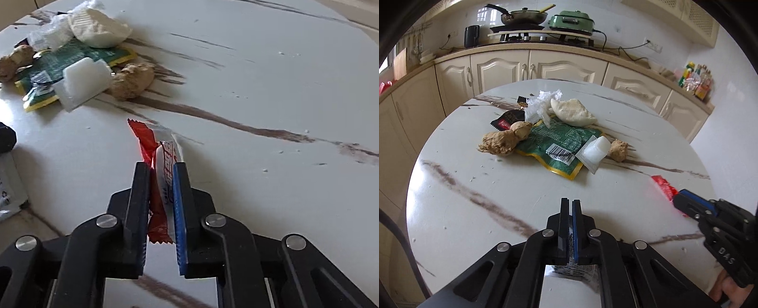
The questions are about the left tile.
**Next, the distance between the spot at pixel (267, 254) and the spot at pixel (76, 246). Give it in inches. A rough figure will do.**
2 in

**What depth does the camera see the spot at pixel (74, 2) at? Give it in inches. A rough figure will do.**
14 in

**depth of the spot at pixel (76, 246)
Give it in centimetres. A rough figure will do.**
7 cm

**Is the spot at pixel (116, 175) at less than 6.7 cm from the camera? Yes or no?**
no

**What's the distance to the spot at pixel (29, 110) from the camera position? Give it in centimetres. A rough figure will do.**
20 cm

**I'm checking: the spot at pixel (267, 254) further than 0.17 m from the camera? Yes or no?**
no

